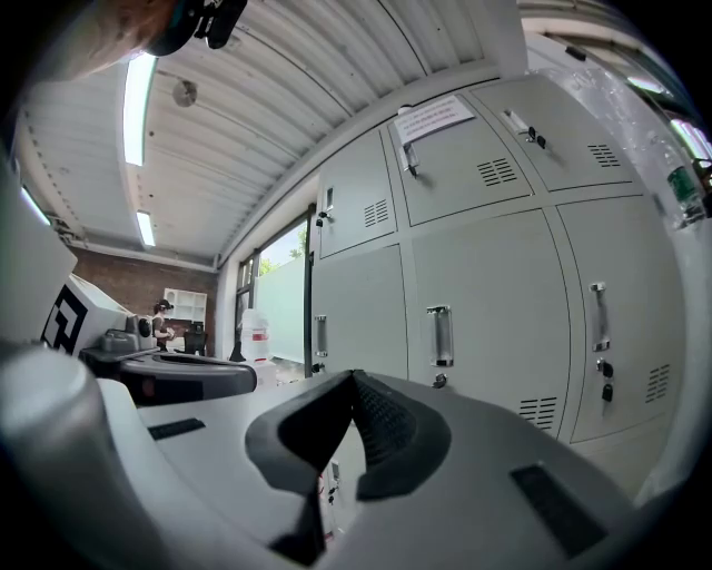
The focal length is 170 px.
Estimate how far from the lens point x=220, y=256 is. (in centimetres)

339.5cm

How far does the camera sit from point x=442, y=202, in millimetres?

307mm

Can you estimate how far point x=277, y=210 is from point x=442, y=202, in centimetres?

213.8cm

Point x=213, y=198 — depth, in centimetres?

177.6cm

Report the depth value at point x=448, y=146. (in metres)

0.302m

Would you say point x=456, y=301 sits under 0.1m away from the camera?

No

